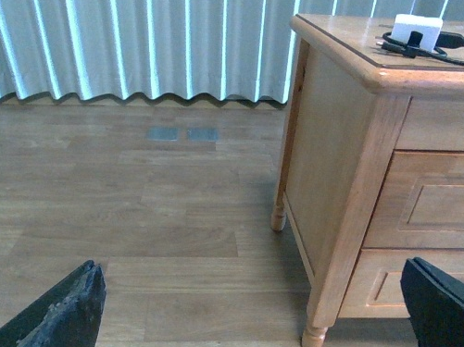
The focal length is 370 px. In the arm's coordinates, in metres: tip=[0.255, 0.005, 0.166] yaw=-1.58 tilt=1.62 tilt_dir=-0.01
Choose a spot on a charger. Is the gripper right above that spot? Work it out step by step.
Charger: at (417, 31)
Going straight down, the gripper lands: below the picture
Error right in the picture ~ 0.207 m
Error up in the picture ~ 0.349 m
Picture right, in the arm's axes = (cos(yaw), sin(yaw)) = (cos(-1.58), sin(-1.58)) = (-0.009, -1.000)
Picture up, in the arm's axes = (-sin(yaw), cos(yaw)) = (1.000, -0.009)
Move = error right * picture right + error up * picture up = 0.207 * (-0.009, -1.000) + 0.349 * (1.000, -0.009) = (0.347, -0.210) m
Goal = tip + move = (0.255, 0.005) + (0.347, -0.210) = (0.602, -0.205) m
Distance to move = sqrt(0.347**2 + (-0.210)**2) = 0.406 m
Lined up (within 0.02 m)? 0.406 >= 0.02, so no
